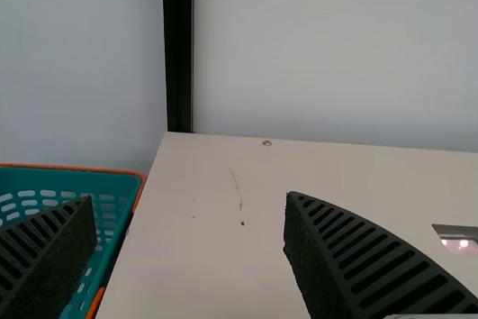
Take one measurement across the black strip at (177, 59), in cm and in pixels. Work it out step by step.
True span ≈ 3.9 cm
Endpoints: (166, 59), (192, 59)
Span in the image = 192 - 166 = 26 px
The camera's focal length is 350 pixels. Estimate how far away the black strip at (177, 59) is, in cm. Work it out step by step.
Depth = focal length × true span / span in the image = 350 × 3.9 / 26 = 52.5 cm
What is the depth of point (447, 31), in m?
0.52
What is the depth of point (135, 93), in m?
0.60
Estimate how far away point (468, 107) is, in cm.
58.6
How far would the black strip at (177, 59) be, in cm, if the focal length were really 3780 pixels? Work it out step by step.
Depth = focal length × true span / span in the image = 3780 × 3.9 / 26 = 567.0 cm
